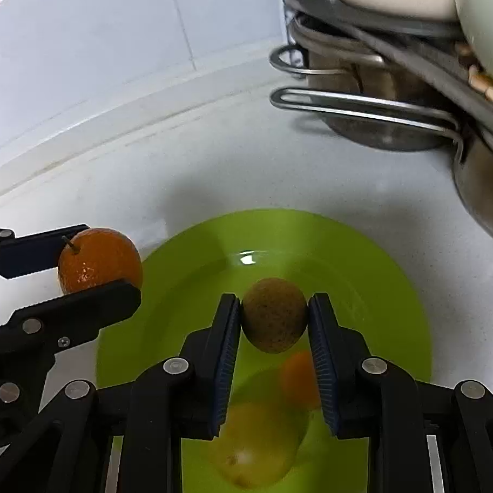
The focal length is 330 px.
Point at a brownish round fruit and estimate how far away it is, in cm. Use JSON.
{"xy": [275, 316], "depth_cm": 10.9}
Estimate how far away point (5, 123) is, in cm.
33.0
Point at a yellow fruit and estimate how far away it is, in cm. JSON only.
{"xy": [255, 444], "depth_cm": 12.6}
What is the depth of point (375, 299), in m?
0.20
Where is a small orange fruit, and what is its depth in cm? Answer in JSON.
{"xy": [299, 379], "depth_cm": 16.3}
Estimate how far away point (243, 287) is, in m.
0.24
